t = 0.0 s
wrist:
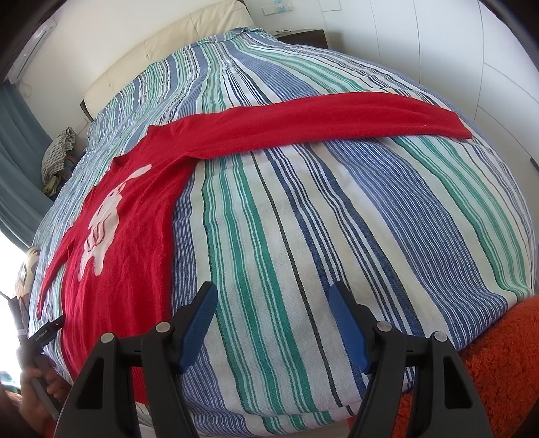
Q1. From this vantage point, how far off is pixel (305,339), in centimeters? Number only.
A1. 11.2

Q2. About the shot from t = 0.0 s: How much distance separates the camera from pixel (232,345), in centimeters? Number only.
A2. 12.3

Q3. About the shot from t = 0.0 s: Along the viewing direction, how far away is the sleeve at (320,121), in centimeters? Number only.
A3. 20.1

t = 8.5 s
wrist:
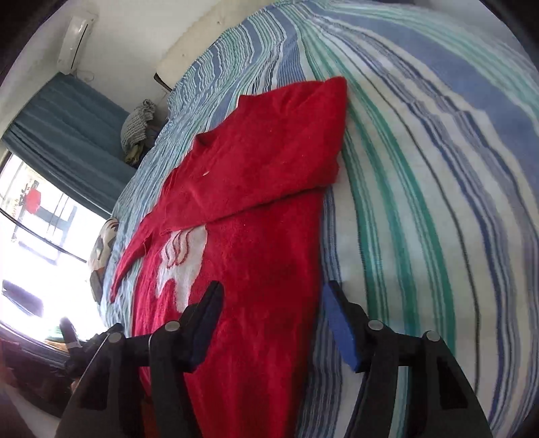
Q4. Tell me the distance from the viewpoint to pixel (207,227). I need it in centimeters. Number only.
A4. 19.0

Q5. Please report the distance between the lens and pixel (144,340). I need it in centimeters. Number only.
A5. 6.4

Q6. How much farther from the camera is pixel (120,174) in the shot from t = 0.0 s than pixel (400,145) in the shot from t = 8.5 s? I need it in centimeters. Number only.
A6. 23.6

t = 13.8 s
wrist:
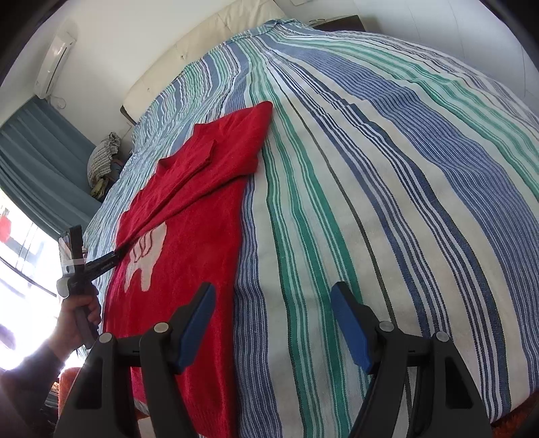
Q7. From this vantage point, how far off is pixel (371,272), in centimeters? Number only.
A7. 10.5

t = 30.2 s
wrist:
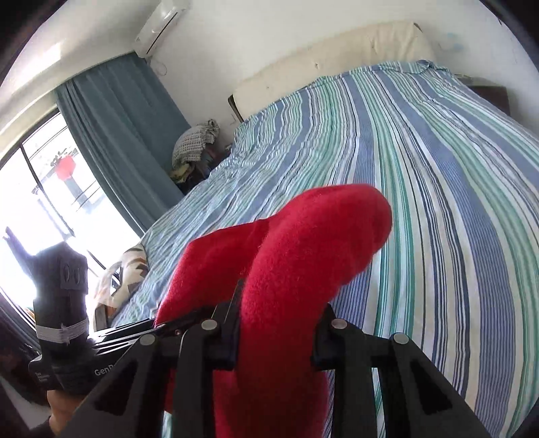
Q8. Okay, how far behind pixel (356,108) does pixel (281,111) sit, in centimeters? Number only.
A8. 40.7

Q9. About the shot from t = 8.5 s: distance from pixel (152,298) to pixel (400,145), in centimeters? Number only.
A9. 28.9

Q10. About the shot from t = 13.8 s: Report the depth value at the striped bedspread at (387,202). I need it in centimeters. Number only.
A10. 11.8

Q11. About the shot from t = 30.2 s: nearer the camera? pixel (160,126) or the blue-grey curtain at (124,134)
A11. blue-grey curtain at (124,134)

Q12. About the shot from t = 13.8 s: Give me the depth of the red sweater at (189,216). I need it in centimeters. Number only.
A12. 22.5

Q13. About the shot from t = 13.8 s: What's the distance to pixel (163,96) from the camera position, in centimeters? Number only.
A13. 123.2

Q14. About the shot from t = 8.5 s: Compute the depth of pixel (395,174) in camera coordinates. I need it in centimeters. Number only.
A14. 10.3

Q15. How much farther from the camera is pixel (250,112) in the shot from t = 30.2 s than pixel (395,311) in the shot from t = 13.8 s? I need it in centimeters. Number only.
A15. 142.3

